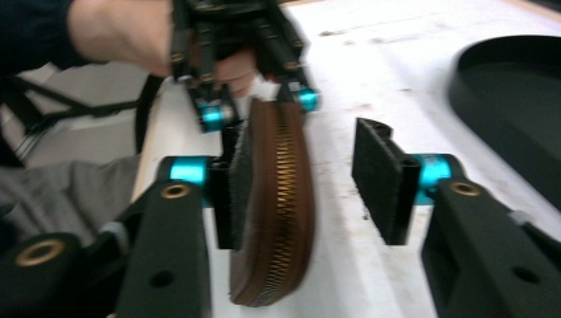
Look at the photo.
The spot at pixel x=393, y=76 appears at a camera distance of 12 inches.
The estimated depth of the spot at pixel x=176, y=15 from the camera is 7 inches.
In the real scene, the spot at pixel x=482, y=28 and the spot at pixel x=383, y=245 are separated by 14 inches, point to point.
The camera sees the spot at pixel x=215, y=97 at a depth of 7 inches.
